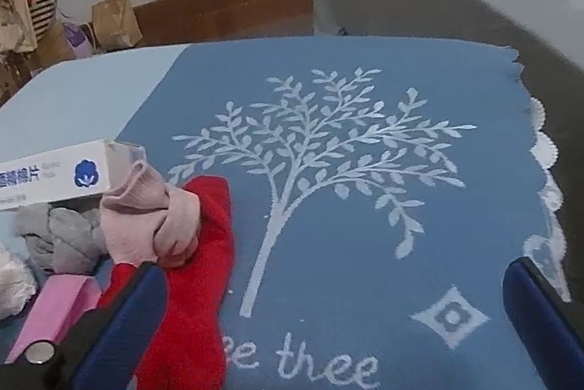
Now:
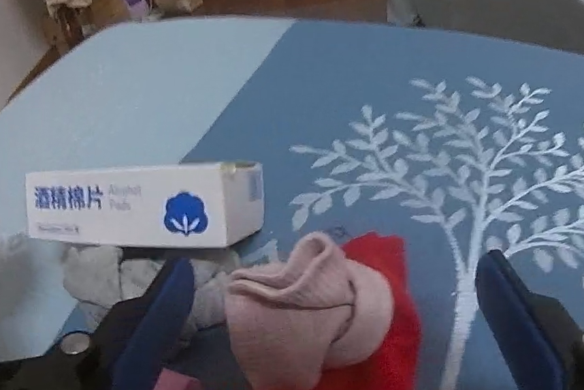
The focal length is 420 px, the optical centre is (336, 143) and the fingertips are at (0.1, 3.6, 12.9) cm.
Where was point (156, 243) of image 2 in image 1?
[70, 196]
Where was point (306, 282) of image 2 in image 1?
[131, 189]
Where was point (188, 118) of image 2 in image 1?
[105, 128]
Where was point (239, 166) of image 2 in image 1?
[120, 142]
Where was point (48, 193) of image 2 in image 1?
[5, 176]
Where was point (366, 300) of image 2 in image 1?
[175, 204]
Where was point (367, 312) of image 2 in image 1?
[177, 213]
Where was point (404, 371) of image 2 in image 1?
[219, 263]
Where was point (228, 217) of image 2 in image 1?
[110, 172]
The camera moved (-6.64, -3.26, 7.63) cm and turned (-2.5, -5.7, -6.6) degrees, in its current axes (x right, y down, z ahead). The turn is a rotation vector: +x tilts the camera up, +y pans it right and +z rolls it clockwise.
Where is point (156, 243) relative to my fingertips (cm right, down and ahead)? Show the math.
Same point in image 1: (70, 196)
Lens distortion: large, but it has little effect on this depth
Corrected for the turn = (70, 196) rotated by (2.5, 5.7, 6.6) degrees = (123, 148)
Parallax in y = 148 - 243 = -95 px
Pixels from centre = 148 - 143 = 5 px
Depth = (focal length × move down - pixels from centre × move ahead) / parallax = (420 × (-3.26) - 5 × 7.63) / (-95) = (-1369.2 - 38.15) / (-95) = -1407.35 / (-95) = 14.8 cm
Right of the camera ≈ -7.0 cm
Down from the camera ≈ 3.9 cm
From the fingertips = (right, down, depth) - fingertips = (-7.0, 3.9, 14.8) - (0.1, 3.6, 12.9) = (-7.1, 0.3, 1.9) cm
If I closed now, would that point be between the fingertips? no
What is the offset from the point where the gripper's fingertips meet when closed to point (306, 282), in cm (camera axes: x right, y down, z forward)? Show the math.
Same point in image 1: (131, 189)
Lens distortion: large, but it has little effect on this depth
Corrected for the turn = (131, 189) rotated by (2.5, 5.7, 6.6) degrees = (178, 149)
Parallax in y = 149 - 282 = -133 px
Pixels from centre = 149 - 143 = 6 px
Depth = (focal length × move down - pixels from centre × move ahead) / parallax = (420 × (-3.26) - 6 × 7.63) / (-133) = (-1369.2 - 45.78) / (-133) = -1414.98 / (-133) = 10.6 cm
Right of the camera ≈ -0.8 cm
Down from the camera ≈ 3.7 cm
From the fingertips = (right, down, depth) - fingertips = (-0.8, 3.7, 10.6) - (0.1, 3.6, 12.9) = (-0.9, 0.1, -2.3) cm
If I closed now, would that point be between the fingertips? yes
